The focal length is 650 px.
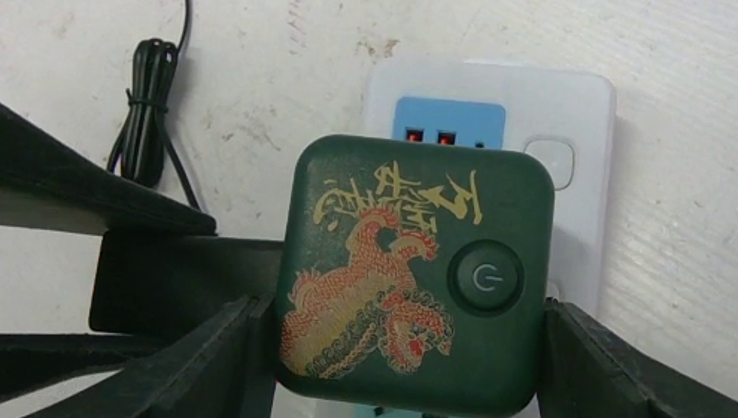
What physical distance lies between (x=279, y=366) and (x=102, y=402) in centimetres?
4.9

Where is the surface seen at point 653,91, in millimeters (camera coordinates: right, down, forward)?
(97, -40, 214)

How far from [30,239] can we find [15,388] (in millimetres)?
202

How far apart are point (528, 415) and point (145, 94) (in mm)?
207

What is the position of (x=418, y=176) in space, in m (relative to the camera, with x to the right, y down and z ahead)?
(0.011, -0.007, 0.135)

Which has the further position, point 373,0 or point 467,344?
point 373,0

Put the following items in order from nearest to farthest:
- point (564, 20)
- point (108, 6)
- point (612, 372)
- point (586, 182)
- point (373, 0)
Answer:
point (612, 372)
point (586, 182)
point (564, 20)
point (373, 0)
point (108, 6)

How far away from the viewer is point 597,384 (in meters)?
0.095

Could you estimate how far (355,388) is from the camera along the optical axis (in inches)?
5.10

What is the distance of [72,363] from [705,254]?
180 millimetres

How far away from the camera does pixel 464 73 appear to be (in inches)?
7.91

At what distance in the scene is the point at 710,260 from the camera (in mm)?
196

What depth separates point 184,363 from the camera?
0.102 metres

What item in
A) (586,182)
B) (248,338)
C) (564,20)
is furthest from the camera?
(564,20)

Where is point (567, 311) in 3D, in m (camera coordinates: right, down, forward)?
(0.040, 0.020, 0.126)

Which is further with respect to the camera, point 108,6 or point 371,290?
point 108,6

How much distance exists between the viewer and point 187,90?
29.3cm

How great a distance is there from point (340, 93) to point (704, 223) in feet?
0.469

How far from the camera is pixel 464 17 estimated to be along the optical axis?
24.8cm

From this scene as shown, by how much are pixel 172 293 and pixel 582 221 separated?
113mm

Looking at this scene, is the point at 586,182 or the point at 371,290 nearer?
the point at 371,290

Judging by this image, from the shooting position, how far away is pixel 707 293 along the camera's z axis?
0.637ft

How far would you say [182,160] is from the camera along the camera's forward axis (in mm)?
285
